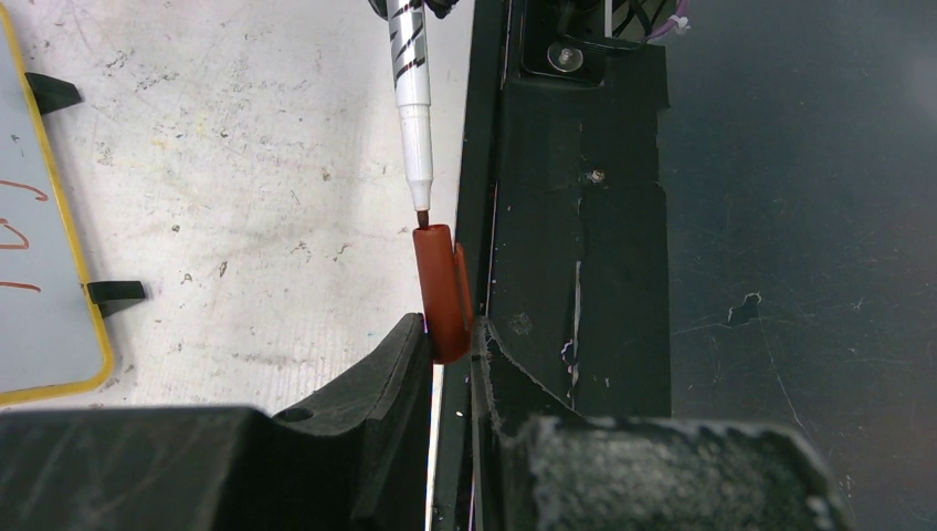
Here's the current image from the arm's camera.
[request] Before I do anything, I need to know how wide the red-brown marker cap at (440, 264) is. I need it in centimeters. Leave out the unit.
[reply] 1.4
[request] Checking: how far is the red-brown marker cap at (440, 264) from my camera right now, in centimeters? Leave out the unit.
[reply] 13.8
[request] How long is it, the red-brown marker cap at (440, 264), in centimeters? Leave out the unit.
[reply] 4.0
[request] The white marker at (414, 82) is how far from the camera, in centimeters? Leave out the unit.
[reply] 13.0
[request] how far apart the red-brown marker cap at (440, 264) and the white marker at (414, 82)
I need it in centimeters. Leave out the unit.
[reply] 5.1
